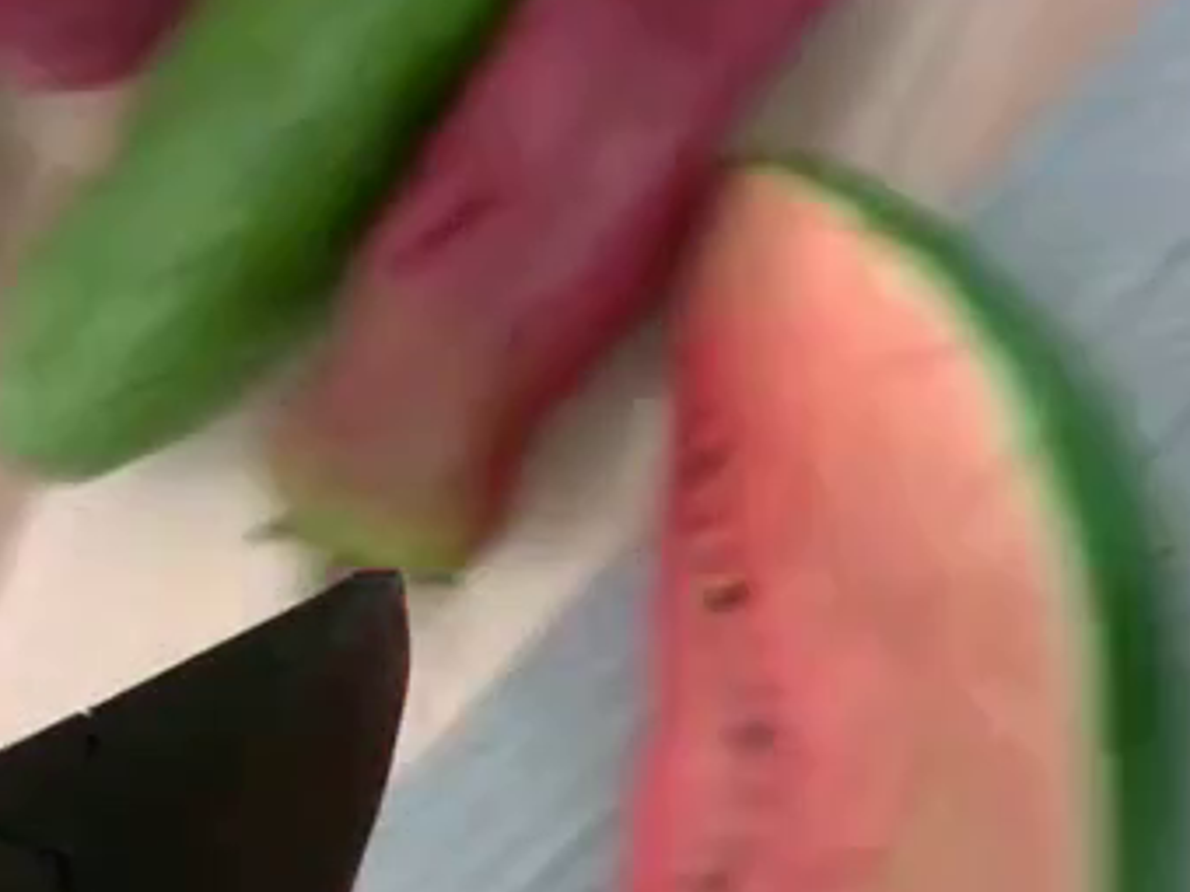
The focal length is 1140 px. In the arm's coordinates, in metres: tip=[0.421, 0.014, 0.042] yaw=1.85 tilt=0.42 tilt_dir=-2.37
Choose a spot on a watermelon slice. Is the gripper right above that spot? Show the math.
Watermelon slice: at (901, 624)
Going straight down, the gripper lands at: (819, 602)
Offset right in the image ≈ 0.009 m
Offset up in the image ≈ -0.002 m
Image right, in the arm's axes = (cos(yaw), sin(yaw)) = (cos(1.85), sin(1.85)) = (-0.276, 0.961)
Image up, in the arm's axes = (-sin(yaw), cos(yaw)) = (-0.961, -0.276)
Move = offset right × image right + offset up × image up = 0.009 × (-0.276, 0.961) + (-0.002) × (-0.961, -0.276) = (-0.001, 0.009) m
New position = tip + move = (0.421, 0.014) + (-0.001, 0.009) = (0.420, 0.023) m
Distance to move = √((-0.001)² + 0.009²) = 0.009 m
Lined up (within 0.02 m)? 0.009 < 0.02, so yes
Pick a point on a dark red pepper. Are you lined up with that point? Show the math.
Dark red pepper: at (586, 169)
Going straight down, the gripper lands at: (819, 602)
Offset right in the image ≈ -0.027 m
Offset up in the image ≈ 0.048 m
Image right, in the arm's axes = (cos(yaw), sin(yaw)) = (cos(1.85), sin(1.85)) = (-0.276, 0.961)
Image up, in the arm's axes = (-sin(yaw), cos(yaw)) = (-0.961, -0.276)
Move = offset right × image right + offset up × image up = -0.027 × (-0.276, 0.961) + 0.048 × (-0.961, -0.276) = (-0.039, -0.039) m
New position = tip + move = (0.421, 0.014) + (-0.039, -0.039) = (0.382, -0.025) m
Distance to move = √((-0.039)² + (-0.039)²) = 0.055 m
Lined up (within 0.02 m)? 0.055 ≥ 0.02, so no
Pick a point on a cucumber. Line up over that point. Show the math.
Cucumber: at (302, 134)
Going straight down, the gripper lands at: (819, 602)
Offset right in the image ≈ -0.063 m
Offset up in the image ≈ 0.056 m
Image right, in the arm's axes = (cos(yaw), sin(yaw)) = (cos(1.85), sin(1.85)) = (-0.276, 0.961)
Image up, in the arm's axes = (-sin(yaw), cos(yaw)) = (-0.961, -0.276)
Move = offset right × image right + offset up × image up = -0.063 × (-0.276, 0.961) + 0.056 × (-0.961, -0.276) = (-0.036, -0.076) m
New position = tip + move = (0.421, 0.014) + (-0.036, -0.076) = (0.385, -0.062) m
Distance to move = √((-0.036)² + (-0.076)²) = 0.084 m
Lined up to begin with (within 0.02 m)? 0.084 ≥ 0.02, so no
